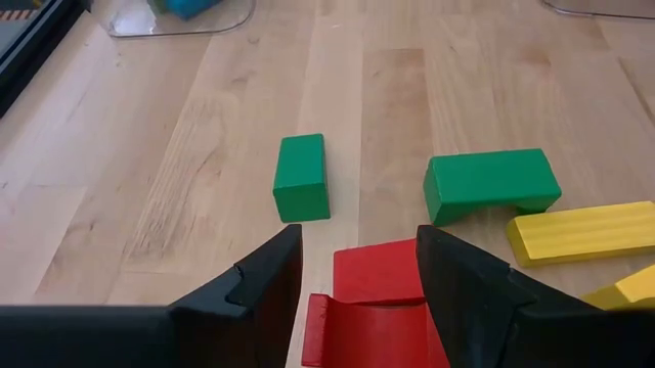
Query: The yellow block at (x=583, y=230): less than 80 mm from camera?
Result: No.
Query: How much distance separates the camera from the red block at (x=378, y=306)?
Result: 16.3 cm or so.
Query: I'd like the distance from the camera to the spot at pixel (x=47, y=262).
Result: 20.1 cm from the camera.
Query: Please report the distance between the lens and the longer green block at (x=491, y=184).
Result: Close to 16.9 cm.
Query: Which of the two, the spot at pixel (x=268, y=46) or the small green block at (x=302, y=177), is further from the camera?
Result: My answer is the spot at pixel (x=268, y=46).
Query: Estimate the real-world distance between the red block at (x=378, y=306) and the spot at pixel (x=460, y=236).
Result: The distance is about 6.2 cm.
